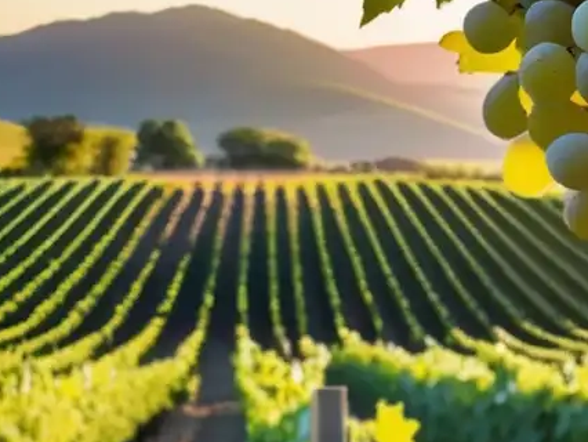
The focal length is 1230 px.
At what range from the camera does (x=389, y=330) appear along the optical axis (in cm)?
2456

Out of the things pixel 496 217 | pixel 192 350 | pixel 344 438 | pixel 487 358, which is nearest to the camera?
pixel 344 438

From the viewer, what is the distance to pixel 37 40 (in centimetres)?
7946

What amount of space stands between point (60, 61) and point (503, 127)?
265 ft

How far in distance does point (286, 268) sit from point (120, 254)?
4.10 meters

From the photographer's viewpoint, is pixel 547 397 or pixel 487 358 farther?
pixel 487 358

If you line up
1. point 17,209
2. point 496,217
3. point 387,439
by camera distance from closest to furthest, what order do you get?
1. point 387,439
2. point 17,209
3. point 496,217

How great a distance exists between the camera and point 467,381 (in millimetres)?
8726

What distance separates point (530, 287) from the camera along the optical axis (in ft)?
88.7

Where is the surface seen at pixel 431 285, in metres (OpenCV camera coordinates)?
(3.05, 1.42, 27.17)

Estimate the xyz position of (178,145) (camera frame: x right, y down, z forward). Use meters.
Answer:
(-4.33, -2.84, 46.14)

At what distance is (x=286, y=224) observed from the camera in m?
32.7

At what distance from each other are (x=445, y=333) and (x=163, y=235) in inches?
330

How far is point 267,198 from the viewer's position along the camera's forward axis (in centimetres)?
3536

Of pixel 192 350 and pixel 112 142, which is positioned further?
pixel 112 142

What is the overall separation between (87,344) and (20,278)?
132 inches

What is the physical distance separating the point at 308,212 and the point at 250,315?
27.2ft

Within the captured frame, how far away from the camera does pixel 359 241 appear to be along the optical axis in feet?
101

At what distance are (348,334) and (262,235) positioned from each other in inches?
434

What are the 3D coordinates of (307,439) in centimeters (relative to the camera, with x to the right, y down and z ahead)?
(5, 77, 436)

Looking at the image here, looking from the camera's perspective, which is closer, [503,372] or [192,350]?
[503,372]

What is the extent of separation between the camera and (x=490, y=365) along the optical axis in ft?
40.4

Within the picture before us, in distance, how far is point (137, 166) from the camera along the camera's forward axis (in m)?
42.7
